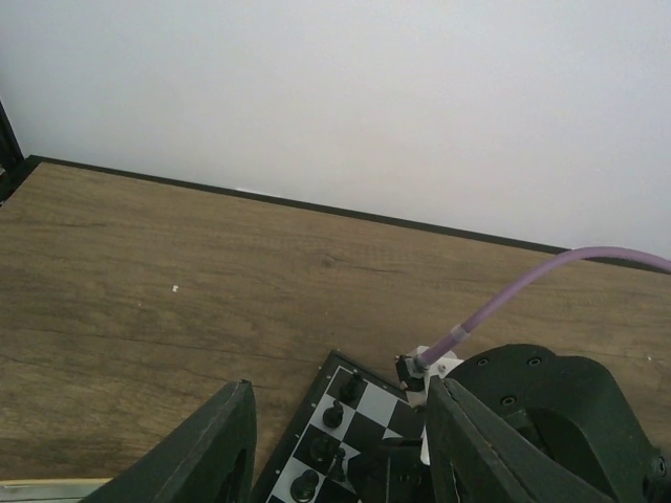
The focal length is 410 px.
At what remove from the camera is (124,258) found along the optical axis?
45.3 cm

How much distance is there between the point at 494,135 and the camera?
20.71 inches

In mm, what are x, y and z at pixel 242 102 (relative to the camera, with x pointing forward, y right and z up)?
(495, -117, 185)

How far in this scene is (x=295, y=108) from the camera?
1.645 ft

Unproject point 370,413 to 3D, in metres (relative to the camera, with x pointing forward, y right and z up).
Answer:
(0.377, 0.028, -0.146)

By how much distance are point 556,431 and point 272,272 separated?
14.65 inches

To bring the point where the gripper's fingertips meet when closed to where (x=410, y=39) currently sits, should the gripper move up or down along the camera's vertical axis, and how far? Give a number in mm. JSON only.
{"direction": "up", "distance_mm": 268}

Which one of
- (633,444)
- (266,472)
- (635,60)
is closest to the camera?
(633,444)

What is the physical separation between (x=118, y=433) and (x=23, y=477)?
6.5cm

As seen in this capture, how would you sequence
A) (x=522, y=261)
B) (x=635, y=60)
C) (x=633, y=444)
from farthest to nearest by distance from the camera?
(x=522, y=261) → (x=635, y=60) → (x=633, y=444)

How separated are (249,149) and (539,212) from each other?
1.429 ft

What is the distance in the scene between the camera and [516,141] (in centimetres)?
53.2

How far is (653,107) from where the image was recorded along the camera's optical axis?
0.496 meters

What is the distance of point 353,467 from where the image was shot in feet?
1.054

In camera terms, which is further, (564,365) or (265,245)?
(265,245)

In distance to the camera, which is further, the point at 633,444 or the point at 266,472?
the point at 266,472

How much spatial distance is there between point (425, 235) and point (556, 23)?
29.0 centimetres

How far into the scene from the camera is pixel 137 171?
571mm

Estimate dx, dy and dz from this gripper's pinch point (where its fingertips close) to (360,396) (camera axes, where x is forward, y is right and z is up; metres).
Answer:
(0.291, 0.019, -0.099)

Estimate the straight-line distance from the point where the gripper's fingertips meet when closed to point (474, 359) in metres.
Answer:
0.131

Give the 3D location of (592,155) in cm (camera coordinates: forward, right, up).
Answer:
(54.7, 34.0, 13.4)

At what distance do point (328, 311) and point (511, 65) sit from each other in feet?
1.137

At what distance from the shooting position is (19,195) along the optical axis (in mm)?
479

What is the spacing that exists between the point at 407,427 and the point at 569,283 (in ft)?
1.187

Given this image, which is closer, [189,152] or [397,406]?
[397,406]

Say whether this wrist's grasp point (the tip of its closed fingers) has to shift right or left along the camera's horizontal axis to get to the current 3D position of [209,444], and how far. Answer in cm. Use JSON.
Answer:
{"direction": "left", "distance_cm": 2.1}

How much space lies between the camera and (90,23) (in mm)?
433
